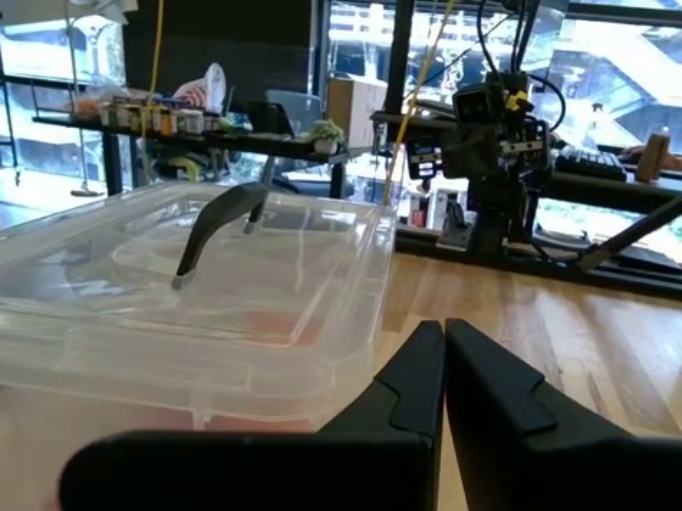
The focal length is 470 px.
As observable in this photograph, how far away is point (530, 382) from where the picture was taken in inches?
2.71

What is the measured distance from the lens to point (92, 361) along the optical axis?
0.157 meters

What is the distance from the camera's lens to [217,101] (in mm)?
3688

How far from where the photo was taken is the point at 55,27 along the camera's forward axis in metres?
4.317

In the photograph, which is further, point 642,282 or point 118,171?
point 118,171

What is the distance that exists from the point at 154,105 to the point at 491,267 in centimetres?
221.1

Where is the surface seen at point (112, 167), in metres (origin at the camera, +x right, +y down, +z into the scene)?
(-1.412, -0.549, 3.046)

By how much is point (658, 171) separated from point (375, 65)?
110.80 inches

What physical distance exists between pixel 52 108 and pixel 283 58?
167.9 centimetres

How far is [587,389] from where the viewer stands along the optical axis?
16.35 inches

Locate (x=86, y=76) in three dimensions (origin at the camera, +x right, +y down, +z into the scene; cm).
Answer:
(-223.7, -158.3, 435.4)

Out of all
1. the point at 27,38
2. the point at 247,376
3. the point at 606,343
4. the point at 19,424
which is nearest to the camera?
the point at 247,376

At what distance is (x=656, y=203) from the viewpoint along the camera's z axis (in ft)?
3.191

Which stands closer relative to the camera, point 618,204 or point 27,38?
point 618,204

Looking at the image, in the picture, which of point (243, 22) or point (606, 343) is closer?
point (606, 343)

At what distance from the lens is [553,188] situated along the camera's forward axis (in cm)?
104.5

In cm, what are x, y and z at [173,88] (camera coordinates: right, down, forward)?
(-137.5, -138.0, 399.7)

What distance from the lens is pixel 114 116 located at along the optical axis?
2463mm

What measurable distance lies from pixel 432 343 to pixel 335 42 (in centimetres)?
383.3

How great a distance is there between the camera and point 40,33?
4362 mm

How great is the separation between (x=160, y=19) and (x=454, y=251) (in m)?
3.975

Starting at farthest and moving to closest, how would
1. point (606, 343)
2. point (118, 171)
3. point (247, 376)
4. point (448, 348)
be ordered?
point (118, 171) > point (606, 343) > point (247, 376) > point (448, 348)

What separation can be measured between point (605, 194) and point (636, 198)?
68 mm
